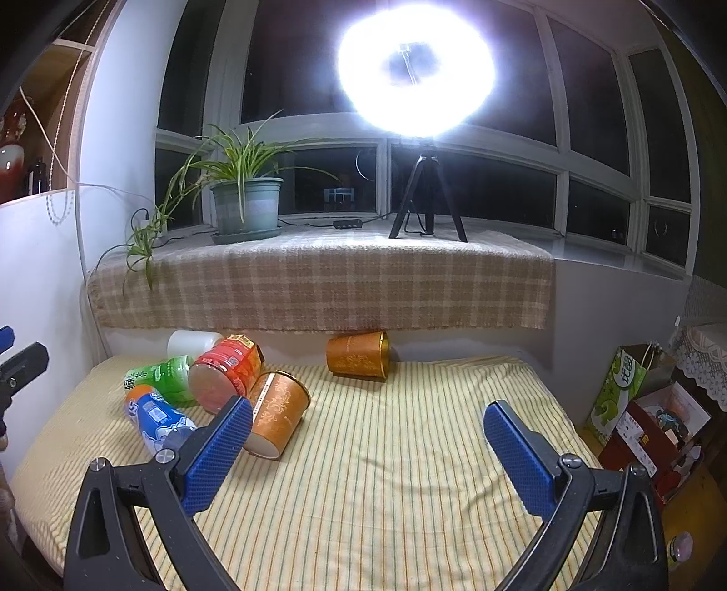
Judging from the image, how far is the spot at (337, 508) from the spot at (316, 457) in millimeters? About 71 mm apart.
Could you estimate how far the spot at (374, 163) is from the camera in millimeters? 1034 mm from the camera.
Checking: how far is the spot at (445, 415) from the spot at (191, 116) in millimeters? Somewhere around 1336 mm.
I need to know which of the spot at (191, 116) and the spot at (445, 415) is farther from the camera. It's the spot at (191, 116).
